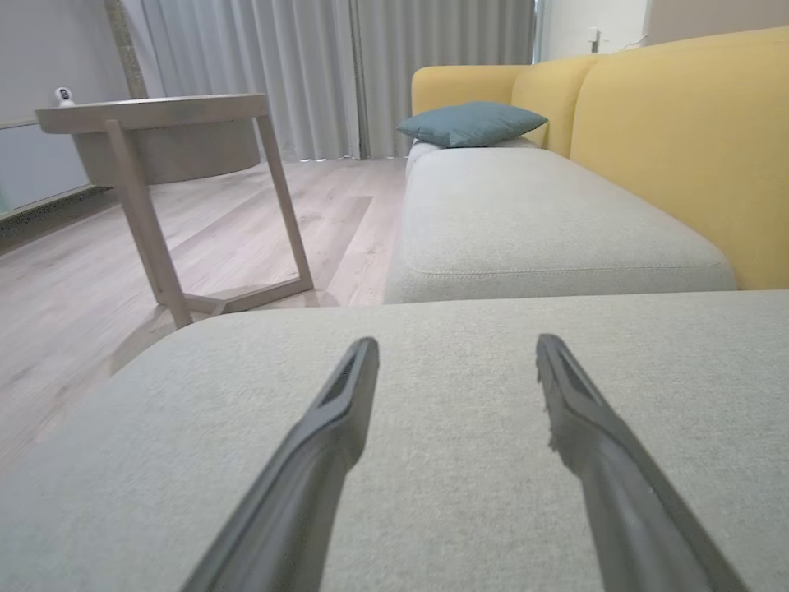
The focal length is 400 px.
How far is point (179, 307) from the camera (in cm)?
86.3
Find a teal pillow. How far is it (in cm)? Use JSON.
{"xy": [475, 124], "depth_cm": 157.3}
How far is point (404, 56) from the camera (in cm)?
320.5
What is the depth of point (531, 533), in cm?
20.3
